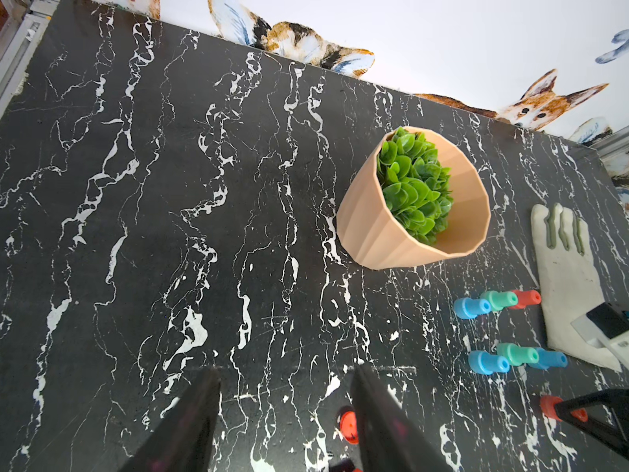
Right now, the red cap at (528, 297) is 43 centimetres from the gripper tips.
From the end effector fingertips to the potted plant at (405, 223) it is 20 centimetres.
The beige pot at (376, 241) lies to the gripper's right.
The along-axis distance from the fingertips to the beige pot at (376, 241) works out to 17 centimetres.
